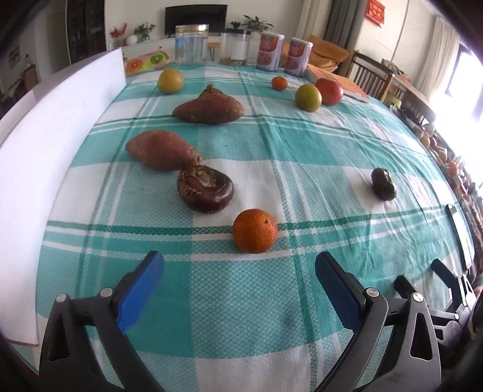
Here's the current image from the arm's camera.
To grasp the tiny orange at column 255, row 230, the gripper must open about 1.2 in.
The tiny orange at column 255, row 230 appears at a camera distance of 4.7 in.
Looking through the camera, the red apple at column 331, row 90 is about 11.8 in away.
